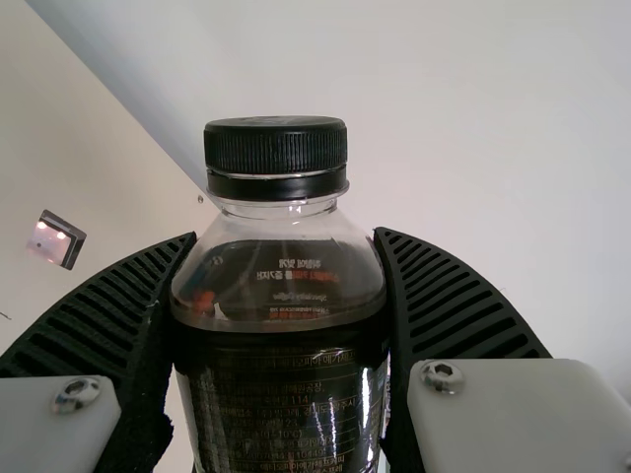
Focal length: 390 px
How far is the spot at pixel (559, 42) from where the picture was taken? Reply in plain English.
The camera sees the spot at pixel (559, 42) at a depth of 50.5 centimeters.
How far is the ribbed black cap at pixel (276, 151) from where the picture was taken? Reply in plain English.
The camera sees the ribbed black cap at pixel (276, 151) at a depth of 9.0 centimeters.
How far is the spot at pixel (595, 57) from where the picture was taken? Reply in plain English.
The camera sees the spot at pixel (595, 57) at a depth of 51.4 centimeters.
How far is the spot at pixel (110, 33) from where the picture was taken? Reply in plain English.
The camera sees the spot at pixel (110, 33) at a depth of 50.2 centimeters.
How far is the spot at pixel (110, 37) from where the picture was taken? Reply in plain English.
The camera sees the spot at pixel (110, 37) at a depth of 50.6 centimeters.
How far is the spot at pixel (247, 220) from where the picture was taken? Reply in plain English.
The camera sees the spot at pixel (247, 220) at a depth of 10.0 centimeters.
